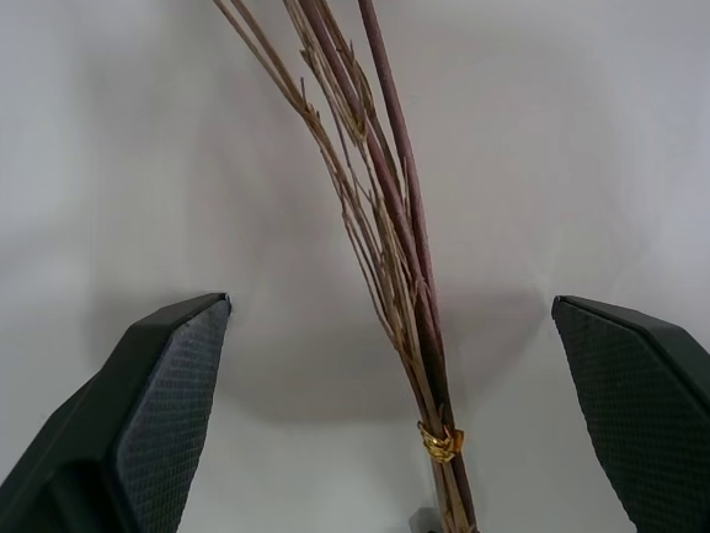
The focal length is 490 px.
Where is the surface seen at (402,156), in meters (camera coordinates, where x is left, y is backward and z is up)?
(-0.009, -0.087, 0.020)

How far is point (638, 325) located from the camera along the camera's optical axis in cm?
7.6

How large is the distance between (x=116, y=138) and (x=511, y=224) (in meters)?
0.083

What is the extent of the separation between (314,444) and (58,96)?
0.297 feet

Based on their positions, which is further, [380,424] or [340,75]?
[380,424]

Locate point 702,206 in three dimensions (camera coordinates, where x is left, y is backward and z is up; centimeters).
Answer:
(-7.3, -9.9, 1.3)

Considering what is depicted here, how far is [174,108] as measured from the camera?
0.096m

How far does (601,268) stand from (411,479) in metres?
0.064

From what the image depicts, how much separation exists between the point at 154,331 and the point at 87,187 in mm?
43

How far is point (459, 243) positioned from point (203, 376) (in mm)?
57

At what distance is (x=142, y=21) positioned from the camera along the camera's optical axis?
0.304 ft

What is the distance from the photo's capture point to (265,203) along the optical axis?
100 millimetres

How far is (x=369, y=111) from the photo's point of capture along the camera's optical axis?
8.1 cm

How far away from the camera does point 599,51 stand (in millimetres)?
95

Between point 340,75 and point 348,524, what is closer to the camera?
point 340,75

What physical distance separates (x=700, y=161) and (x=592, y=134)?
0.92 inches

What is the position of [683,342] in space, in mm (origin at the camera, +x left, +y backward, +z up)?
(-49, -71, -11)

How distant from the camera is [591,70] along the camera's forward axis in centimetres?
9.6

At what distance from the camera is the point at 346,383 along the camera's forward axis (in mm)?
108

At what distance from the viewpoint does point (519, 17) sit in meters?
0.093
